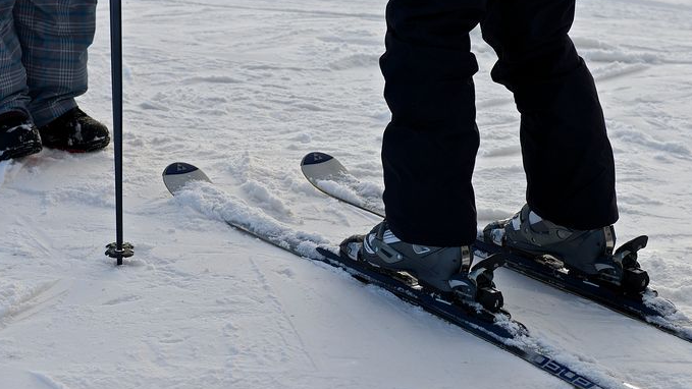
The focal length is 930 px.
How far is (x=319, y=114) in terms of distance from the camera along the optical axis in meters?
3.65

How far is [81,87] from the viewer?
10.6 ft

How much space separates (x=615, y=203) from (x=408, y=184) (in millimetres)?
521

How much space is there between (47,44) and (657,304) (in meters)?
2.12

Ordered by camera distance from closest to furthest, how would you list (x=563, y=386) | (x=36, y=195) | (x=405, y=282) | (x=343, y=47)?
1. (x=563, y=386)
2. (x=405, y=282)
3. (x=36, y=195)
4. (x=343, y=47)

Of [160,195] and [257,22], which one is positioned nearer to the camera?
[160,195]

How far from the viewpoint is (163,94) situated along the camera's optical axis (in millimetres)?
3776

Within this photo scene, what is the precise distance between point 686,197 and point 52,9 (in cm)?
213

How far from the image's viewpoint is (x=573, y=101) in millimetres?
2060

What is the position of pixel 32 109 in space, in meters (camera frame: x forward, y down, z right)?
(3.18, -0.29, -1.06)

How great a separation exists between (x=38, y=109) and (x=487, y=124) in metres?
1.64

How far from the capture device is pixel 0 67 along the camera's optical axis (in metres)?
2.97

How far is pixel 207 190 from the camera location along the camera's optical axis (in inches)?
108

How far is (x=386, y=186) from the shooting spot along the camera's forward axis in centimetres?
203

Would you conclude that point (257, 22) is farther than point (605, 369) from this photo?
Yes

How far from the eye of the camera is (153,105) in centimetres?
364

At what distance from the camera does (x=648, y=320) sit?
204 cm

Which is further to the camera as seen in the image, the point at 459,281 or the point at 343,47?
the point at 343,47

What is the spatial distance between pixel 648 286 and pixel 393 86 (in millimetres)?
844

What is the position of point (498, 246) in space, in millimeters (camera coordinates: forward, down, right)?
(2378, 134, 391)

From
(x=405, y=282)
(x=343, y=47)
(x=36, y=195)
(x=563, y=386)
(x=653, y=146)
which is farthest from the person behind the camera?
(x=343, y=47)

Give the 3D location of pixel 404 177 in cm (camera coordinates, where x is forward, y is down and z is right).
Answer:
(195, -3, 12)

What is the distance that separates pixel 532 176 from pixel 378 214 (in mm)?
598
